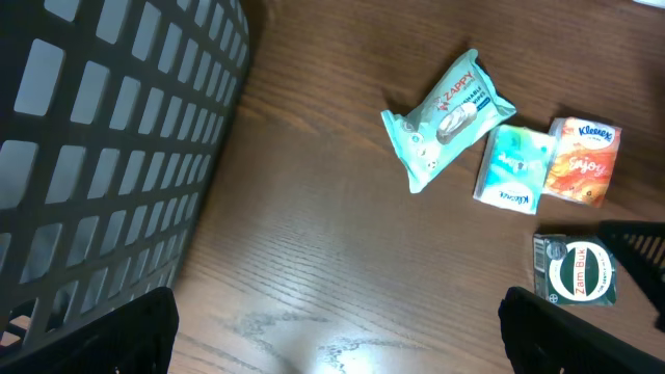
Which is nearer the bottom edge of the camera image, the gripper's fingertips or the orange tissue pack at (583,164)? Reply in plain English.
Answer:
The gripper's fingertips are nearer the bottom of the camera image than the orange tissue pack at (583,164).
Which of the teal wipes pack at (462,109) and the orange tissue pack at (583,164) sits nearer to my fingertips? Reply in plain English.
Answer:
Considering the teal wipes pack at (462,109) and the orange tissue pack at (583,164), the one nearest the gripper tips turns out to be the teal wipes pack.
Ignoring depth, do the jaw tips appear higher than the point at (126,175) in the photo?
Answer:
No.
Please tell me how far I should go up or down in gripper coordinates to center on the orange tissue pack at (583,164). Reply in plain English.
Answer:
The gripper's vertical error to the orange tissue pack at (583,164), expressed in its own frame, is 4.1 cm down.
